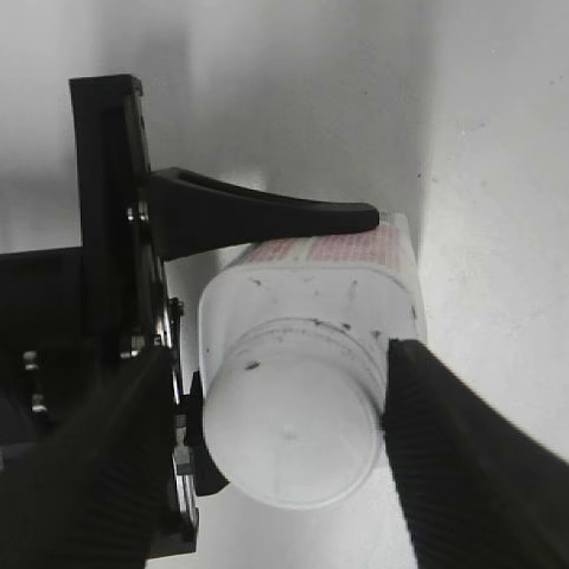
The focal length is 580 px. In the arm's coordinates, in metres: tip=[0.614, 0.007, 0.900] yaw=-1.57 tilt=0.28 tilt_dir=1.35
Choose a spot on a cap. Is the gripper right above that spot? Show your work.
Cap: at (288, 432)
Where the gripper would land: (280, 385)
Error right in the picture ≈ 0.003 m
Error up in the picture ≈ -0.008 m
Picture right, in the arm's axes = (cos(yaw), sin(yaw)) = (cos(-1.57), sin(-1.57)) = (0.001, -1.000)
Picture up, in the arm's axes = (-sin(yaw), cos(yaw)) = (1.000, 0.001)
Move = error right * picture right + error up * picture up = 0.003 * (0.001, -1.000) + (-0.008) * (1.000, 0.001) = (-0.008, -0.003) m
New position = tip + move = (0.614, 0.007) + (-0.008, -0.003) = (0.606, 0.004) m
Distance to move = sqrt((-0.008)^2 + (-0.003)^2) = 0.009 m
Lined up (within 0.02 m)? 0.009 < 0.02, so yes
